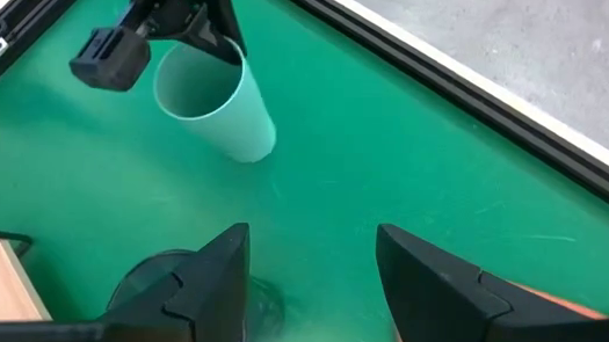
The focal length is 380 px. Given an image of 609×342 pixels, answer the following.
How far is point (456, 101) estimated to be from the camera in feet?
1.26

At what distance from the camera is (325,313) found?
0.35 m

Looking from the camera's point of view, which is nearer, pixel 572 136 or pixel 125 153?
pixel 572 136

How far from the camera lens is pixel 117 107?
460 millimetres

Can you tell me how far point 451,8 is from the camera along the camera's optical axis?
1.40m

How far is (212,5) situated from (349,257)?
0.812 feet

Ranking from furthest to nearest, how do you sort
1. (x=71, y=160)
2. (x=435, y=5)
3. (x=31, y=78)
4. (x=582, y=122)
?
(x=435, y=5) → (x=582, y=122) → (x=31, y=78) → (x=71, y=160)

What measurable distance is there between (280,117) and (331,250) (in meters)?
0.15

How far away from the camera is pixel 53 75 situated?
0.49 metres

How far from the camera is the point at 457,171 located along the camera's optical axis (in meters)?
0.37

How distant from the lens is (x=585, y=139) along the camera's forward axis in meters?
0.35

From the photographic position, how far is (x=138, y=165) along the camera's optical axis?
0.43 m

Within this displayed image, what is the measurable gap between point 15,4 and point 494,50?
1.34 m

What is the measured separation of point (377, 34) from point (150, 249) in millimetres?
337

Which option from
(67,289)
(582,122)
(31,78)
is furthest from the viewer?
(582,122)

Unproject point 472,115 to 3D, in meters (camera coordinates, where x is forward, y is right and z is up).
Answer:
(0.380, 0.166, 0.055)

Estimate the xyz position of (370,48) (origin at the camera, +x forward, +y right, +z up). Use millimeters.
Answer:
(421, 72, 135)

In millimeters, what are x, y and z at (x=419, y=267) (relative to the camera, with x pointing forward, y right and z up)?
(83, 25, -21)

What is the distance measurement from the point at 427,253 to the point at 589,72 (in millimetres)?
1491

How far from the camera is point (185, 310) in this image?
5.8 cm

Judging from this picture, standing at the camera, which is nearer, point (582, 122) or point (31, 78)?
point (31, 78)

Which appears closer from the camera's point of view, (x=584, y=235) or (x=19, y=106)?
(x=584, y=235)

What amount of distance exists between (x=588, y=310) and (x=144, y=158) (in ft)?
1.48
